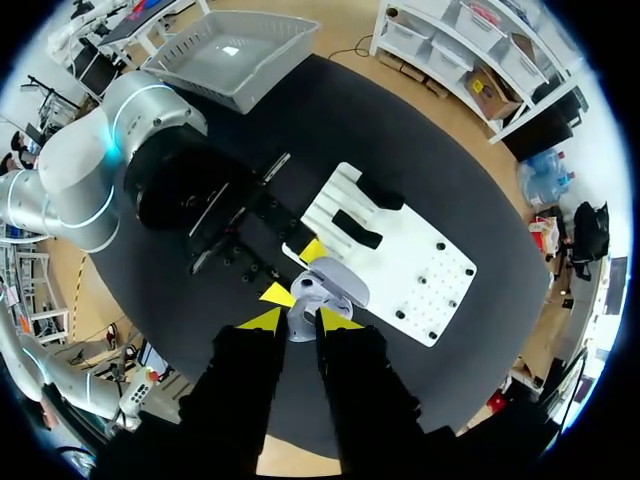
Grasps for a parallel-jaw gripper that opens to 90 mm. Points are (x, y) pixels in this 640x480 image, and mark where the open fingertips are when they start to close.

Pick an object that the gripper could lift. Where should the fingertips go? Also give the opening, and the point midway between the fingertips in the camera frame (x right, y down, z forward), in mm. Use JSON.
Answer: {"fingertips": [[345, 243], [362, 218]], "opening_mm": 42, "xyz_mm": [62, -3, 279]}

